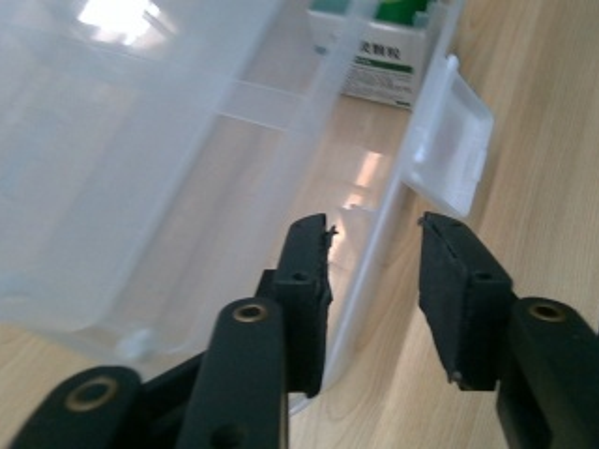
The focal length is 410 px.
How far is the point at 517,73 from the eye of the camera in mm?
284

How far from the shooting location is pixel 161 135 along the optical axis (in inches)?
13.06

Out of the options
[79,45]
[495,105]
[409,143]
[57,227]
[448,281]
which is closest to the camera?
[448,281]

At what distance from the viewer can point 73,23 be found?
0.38 m

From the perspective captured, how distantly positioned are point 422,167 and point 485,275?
4.70 inches

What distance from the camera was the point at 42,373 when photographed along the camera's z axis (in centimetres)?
28.4

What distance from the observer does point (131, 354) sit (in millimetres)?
275

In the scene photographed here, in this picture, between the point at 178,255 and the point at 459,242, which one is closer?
the point at 459,242

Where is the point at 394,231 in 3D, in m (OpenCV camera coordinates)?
(0.064, 0.004, 0.268)

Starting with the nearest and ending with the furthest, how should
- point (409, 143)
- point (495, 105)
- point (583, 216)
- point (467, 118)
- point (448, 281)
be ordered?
1. point (448, 281)
2. point (409, 143)
3. point (467, 118)
4. point (583, 216)
5. point (495, 105)

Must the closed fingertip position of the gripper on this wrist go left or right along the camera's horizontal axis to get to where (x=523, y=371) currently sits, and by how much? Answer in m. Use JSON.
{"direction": "right", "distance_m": 0.019}

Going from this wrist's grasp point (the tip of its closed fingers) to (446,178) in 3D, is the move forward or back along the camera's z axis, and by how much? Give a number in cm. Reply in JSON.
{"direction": "forward", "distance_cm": 8.9}

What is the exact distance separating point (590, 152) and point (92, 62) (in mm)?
400

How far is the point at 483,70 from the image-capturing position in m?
0.29

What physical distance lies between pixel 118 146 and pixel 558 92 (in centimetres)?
33.4

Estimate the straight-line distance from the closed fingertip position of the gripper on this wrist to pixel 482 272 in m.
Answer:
0.04

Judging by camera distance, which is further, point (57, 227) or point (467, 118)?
point (57, 227)

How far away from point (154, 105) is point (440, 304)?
0.32m

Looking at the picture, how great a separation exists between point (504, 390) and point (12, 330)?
1.090ft

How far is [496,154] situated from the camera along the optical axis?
267mm

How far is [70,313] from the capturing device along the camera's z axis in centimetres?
29.4

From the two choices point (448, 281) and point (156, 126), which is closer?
point (448, 281)

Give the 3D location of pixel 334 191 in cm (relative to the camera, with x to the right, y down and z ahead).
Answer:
(2.5, -2.3, 28.6)

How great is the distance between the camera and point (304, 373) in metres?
0.08

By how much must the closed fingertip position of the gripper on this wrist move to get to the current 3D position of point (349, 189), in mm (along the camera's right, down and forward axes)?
(16, -32, 171)

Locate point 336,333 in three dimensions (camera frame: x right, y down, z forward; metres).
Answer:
(0.023, 0.068, 0.251)

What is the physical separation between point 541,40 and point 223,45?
0.831 ft
